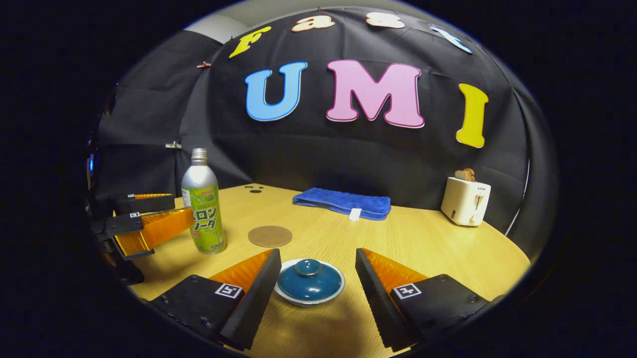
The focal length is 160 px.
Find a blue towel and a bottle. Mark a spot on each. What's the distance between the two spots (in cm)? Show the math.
Blue towel: at (339, 202), depth: about 60.3 cm
Bottle: at (200, 185), depth: about 18.0 cm
Gap in the image plane: about 25.9 cm
Depth gap = 60.3 - 18.0 = 42.3 cm
Straight-line distance = sqrt(gap in the image plane^2 + depth gap^2) = sqrt(25.9^2 + 42.3^2) = 49.6 cm
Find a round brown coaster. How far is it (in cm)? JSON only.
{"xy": [268, 236], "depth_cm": 32.0}
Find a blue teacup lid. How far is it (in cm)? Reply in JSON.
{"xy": [310, 282], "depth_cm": 12.4}
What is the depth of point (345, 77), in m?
0.504
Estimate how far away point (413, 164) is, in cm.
54.9
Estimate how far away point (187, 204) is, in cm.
17.4
